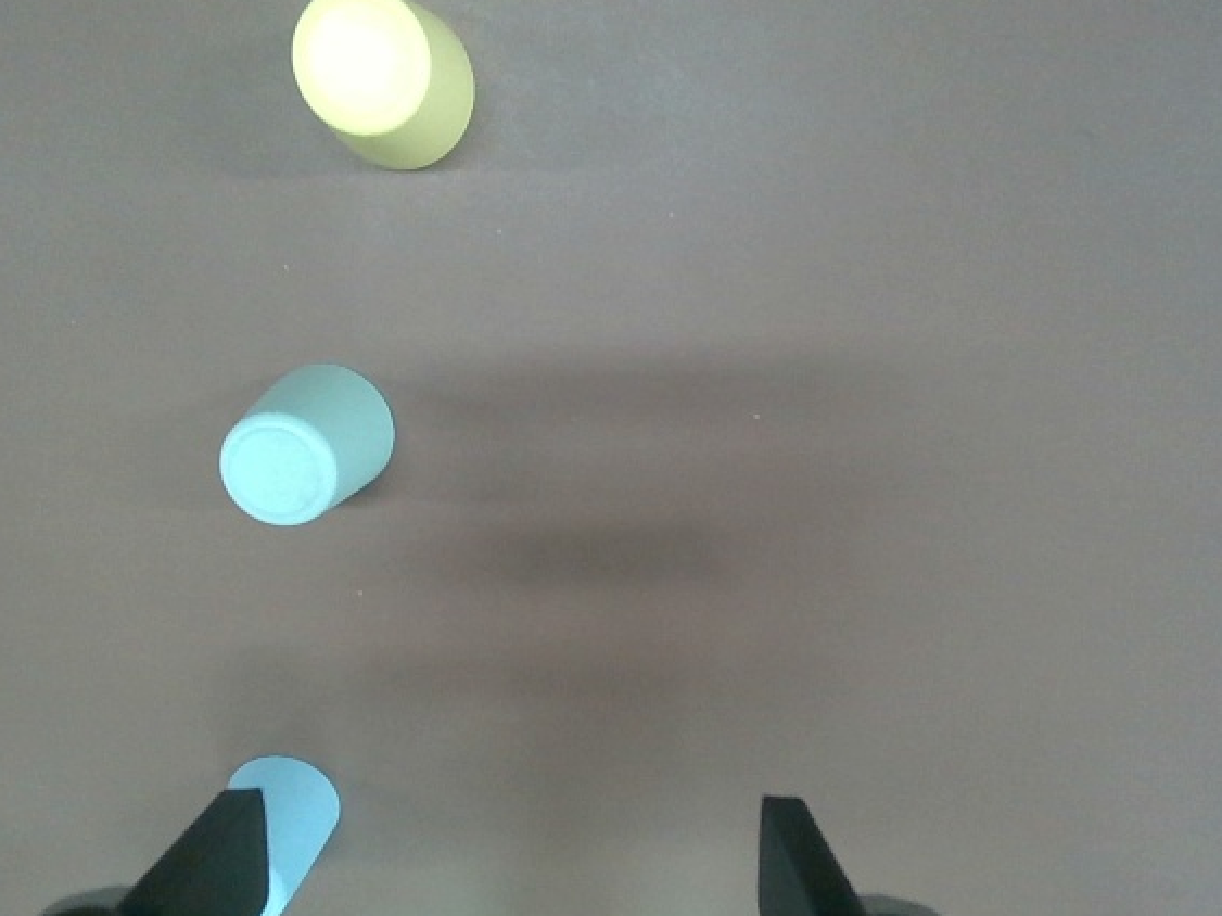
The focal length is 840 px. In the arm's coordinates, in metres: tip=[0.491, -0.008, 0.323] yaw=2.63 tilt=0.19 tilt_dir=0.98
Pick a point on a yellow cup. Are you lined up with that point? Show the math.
Yellow cup: pixel (385, 72)
Spot straight below the gripper: (558, 439)
Error right in the picture ≈ -0.065 m
Error up in the picture ≈ 0.173 m
Picture right, in the arm's axes = (cos(yaw), sin(yaw)) = (cos(2.63), sin(2.63)) = (-0.872, 0.490)
Picture up, in the arm's axes = (-sin(yaw), cos(yaw)) = (-0.490, -0.872)
Move = error right × picture right + error up × picture up = -0.065 × (-0.872, 0.490) + 0.173 × (-0.490, -0.872) = (-0.028, -0.183) m
New position = tip + move = (0.491, -0.008) + (-0.028, -0.183) = (0.463, -0.191) m
Distance to move = √((-0.028)² + (-0.183)²) = 0.185 m
Lined up (within 0.02 m)? 0.185 ≥ 0.02, so no
